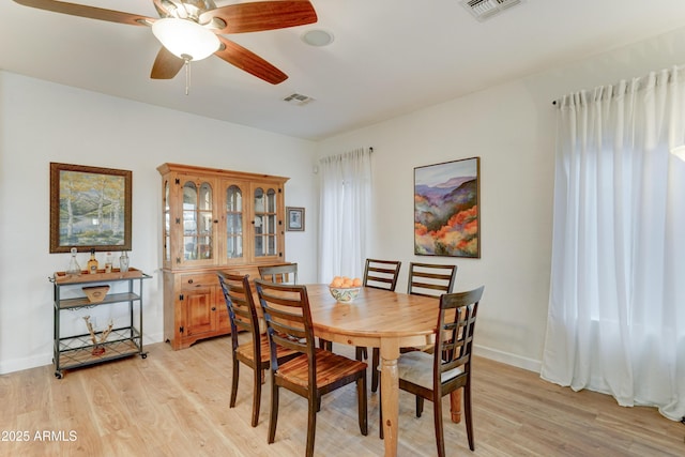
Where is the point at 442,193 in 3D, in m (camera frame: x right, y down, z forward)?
(1.10, -0.39, 3.69)

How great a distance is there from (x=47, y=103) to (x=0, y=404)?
103 inches

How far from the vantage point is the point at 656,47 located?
96.1 inches

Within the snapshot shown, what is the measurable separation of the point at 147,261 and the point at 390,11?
11.4 feet

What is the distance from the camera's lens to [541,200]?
3002 millimetres

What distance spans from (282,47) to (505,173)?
2292 mm

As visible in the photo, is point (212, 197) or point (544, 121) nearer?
point (544, 121)

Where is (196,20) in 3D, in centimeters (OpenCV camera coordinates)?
(-75, -107, 173)

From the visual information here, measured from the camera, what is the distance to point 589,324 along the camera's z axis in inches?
104

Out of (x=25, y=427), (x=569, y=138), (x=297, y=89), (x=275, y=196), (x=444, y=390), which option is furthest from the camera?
(x=275, y=196)

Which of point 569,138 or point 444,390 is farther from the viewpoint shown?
point 569,138

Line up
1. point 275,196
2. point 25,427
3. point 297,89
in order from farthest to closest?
point 275,196 → point 297,89 → point 25,427

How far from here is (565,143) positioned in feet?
9.13

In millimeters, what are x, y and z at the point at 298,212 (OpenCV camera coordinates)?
(-683, -247, 5180)

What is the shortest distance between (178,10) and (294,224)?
362cm

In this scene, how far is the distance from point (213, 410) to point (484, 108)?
11.6ft

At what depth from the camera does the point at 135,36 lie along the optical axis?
2.43m

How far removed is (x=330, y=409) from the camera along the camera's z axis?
2406 millimetres

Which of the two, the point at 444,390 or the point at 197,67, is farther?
the point at 197,67

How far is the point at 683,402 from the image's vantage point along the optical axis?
223cm

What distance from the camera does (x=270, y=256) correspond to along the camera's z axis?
14.3 ft

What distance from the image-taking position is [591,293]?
267 cm

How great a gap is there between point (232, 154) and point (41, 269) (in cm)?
234
